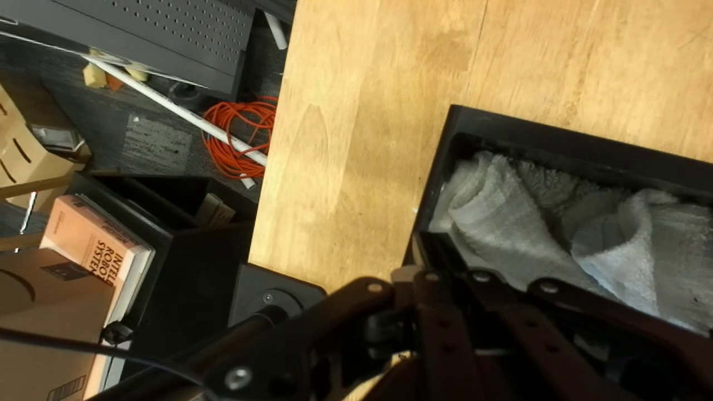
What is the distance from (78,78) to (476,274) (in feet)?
6.282

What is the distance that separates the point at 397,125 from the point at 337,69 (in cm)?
6.7

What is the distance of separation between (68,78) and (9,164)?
0.396m

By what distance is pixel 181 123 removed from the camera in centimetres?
144.2

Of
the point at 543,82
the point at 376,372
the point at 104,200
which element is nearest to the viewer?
the point at 376,372

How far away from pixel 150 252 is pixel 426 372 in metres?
0.916

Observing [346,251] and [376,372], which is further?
[346,251]

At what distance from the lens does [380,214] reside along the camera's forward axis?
1.040 ft

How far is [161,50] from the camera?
36.29 inches

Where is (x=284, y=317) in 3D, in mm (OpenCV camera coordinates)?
(-59, 92, 326)

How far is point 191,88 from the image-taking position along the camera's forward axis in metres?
1.296

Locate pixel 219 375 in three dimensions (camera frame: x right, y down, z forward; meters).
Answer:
(-0.029, 0.036, 0.085)

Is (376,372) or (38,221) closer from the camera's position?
(376,372)

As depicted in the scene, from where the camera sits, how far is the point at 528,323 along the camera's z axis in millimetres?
96

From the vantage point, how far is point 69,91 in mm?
1610

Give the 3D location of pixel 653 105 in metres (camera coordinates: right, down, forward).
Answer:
(0.186, -0.061, 0.258)

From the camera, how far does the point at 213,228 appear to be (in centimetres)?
101.2

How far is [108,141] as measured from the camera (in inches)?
61.29

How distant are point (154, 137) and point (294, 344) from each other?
1592mm

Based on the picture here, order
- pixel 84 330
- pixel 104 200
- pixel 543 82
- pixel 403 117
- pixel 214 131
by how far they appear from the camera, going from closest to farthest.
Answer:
pixel 543 82
pixel 403 117
pixel 84 330
pixel 104 200
pixel 214 131

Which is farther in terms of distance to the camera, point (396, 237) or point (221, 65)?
point (221, 65)

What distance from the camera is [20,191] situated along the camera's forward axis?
1.211 metres

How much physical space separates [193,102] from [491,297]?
4.593 ft
